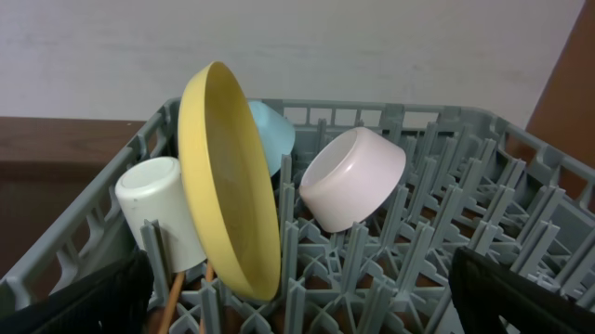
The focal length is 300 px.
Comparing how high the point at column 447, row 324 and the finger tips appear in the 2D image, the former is lower.
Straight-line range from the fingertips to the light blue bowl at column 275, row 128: 261 millimetres.
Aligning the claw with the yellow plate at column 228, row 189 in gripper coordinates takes 62 millimetres to the left and 63 millimetres down.
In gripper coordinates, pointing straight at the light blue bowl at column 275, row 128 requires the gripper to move down.
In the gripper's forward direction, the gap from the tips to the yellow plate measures 170 millimetres.
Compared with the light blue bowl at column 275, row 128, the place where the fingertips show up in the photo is lower.
